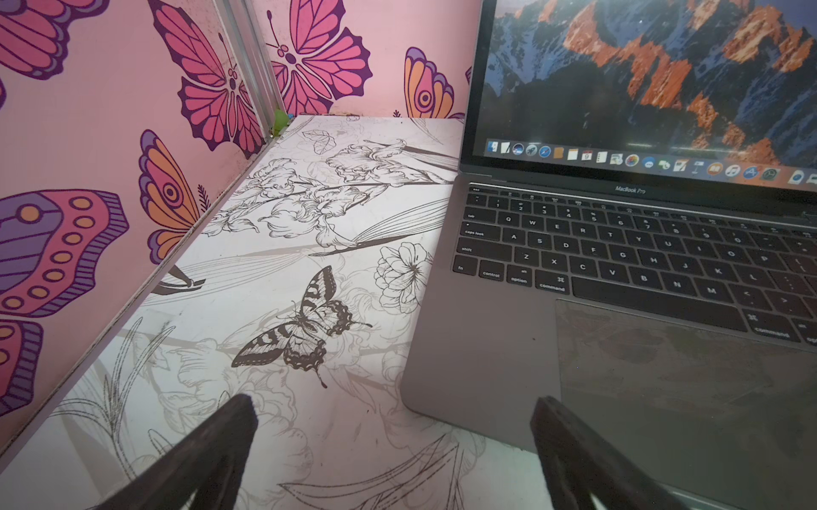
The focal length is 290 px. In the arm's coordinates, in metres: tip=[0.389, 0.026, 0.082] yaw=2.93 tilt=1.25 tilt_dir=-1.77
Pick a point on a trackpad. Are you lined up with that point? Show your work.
Trackpad: pixel (702, 402)
Spot straight below the gripper: (403, 462)
Offset right in the picture ≈ 0.155 m
Offset up in the picture ≈ 0.020 m
Picture right, in the arm's axes = (cos(yaw), sin(yaw)) = (cos(2.93), sin(2.93)) = (-0.978, 0.210)
Picture up, in the arm's axes = (-sin(yaw), cos(yaw)) = (-0.210, -0.978)
Move = offset right × picture right + offset up × picture up = 0.155 × (-0.978, 0.210) + 0.020 × (-0.210, -0.978) = (-0.156, 0.013) m
Goal = tip + move = (0.389, 0.026) + (-0.156, 0.013) = (0.233, 0.039) m
Length of the move = √((-0.156)² + 0.013²) = 0.157 m
Lined up (within 0.02 m)? 0.157 ≥ 0.02, so no
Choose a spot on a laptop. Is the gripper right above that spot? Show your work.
Laptop: pixel (622, 287)
Spot straight below the gripper: (403, 462)
Offset right in the picture ≈ 0.150 m
Offset up in the picture ≈ 0.087 m
Picture right, in the arm's axes = (cos(yaw), sin(yaw)) = (cos(2.93), sin(2.93)) = (-0.978, 0.210)
Picture up, in the arm's axes = (-sin(yaw), cos(yaw)) = (-0.210, -0.978)
Move = offset right × picture right + offset up × picture up = 0.150 × (-0.978, 0.210) + 0.087 × (-0.210, -0.978) = (-0.165, -0.054) m
Goal = tip + move = (0.389, 0.026) + (-0.165, -0.054) = (0.224, -0.028) m
Length of the move = √((-0.165)² + (-0.054)²) = 0.174 m
Lined up (within 0.02 m)? 0.174 ≥ 0.02, so no
